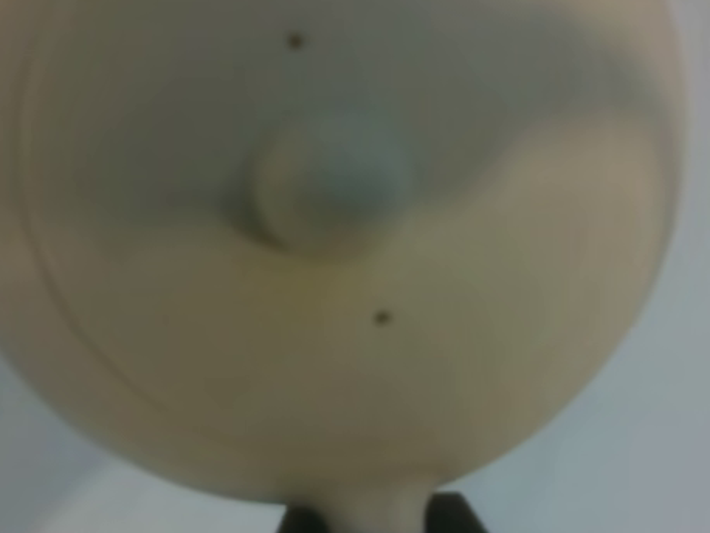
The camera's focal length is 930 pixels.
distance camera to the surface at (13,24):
14.3 cm
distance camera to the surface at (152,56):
14.5 cm
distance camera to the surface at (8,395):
18.4 cm
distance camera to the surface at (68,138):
14.6 cm
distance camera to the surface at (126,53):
14.5 cm
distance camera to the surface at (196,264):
15.2 cm
